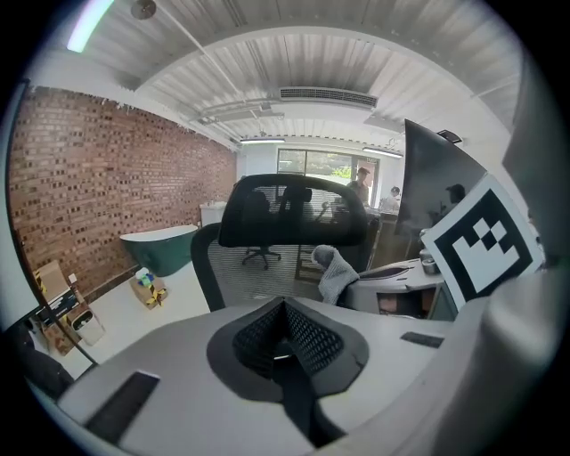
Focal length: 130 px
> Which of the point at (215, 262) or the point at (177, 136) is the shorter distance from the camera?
the point at (215, 262)
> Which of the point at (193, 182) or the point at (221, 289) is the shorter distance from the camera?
the point at (221, 289)
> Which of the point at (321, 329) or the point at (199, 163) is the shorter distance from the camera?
the point at (321, 329)
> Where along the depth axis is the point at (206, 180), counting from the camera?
around 2.90 metres
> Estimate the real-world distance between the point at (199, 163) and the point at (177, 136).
around 0.79 metres
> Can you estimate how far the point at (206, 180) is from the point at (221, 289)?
around 3.37 metres
